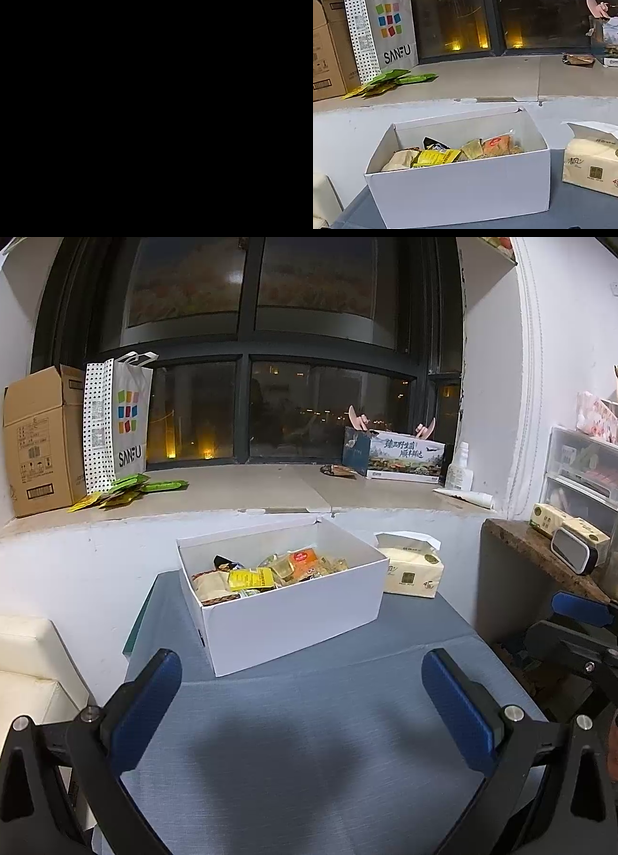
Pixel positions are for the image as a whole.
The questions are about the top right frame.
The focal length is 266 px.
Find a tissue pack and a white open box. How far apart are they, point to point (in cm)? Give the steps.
Tissue pack: pixel (601, 167), depth ≈ 39.3 cm
White open box: pixel (465, 192), depth ≈ 39.6 cm
Gap in the image plane ≈ 23.5 cm
Depth gap = 39.6 − 39.3 = 0.3 cm
Total distance = √(gap in the image plane² + depth gap²) = √(23.5² + 0.3²) = 23.5 cm
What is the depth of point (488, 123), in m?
0.55
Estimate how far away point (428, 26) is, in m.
1.09
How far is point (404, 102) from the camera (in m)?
0.66
